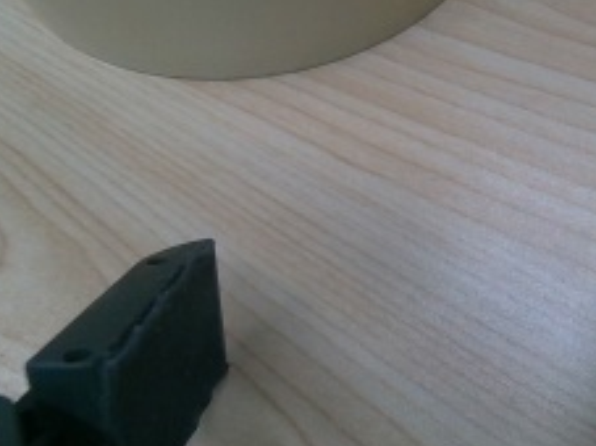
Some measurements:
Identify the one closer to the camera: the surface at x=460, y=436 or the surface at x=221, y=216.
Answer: the surface at x=460, y=436
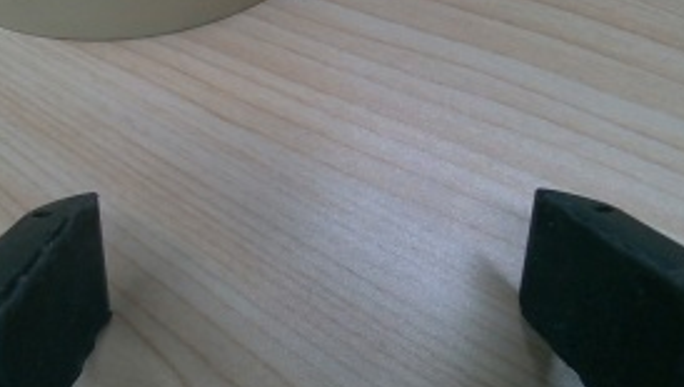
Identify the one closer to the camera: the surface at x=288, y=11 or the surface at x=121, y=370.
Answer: the surface at x=121, y=370
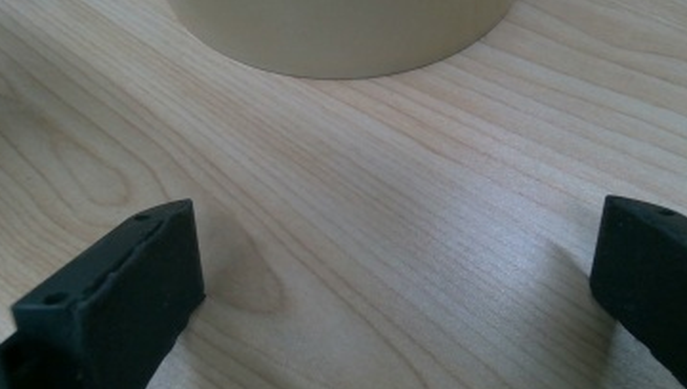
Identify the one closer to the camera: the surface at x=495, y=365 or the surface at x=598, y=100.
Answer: the surface at x=495, y=365
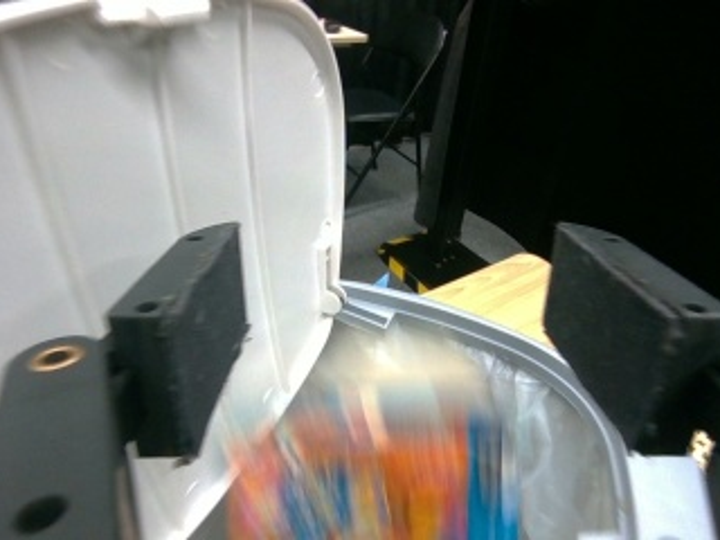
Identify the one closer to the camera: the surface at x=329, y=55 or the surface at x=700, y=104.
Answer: the surface at x=329, y=55
